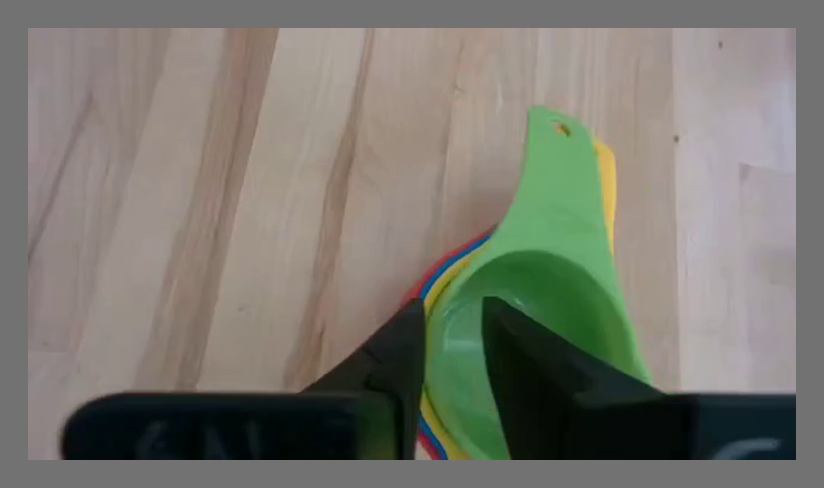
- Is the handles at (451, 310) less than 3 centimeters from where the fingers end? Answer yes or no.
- Yes
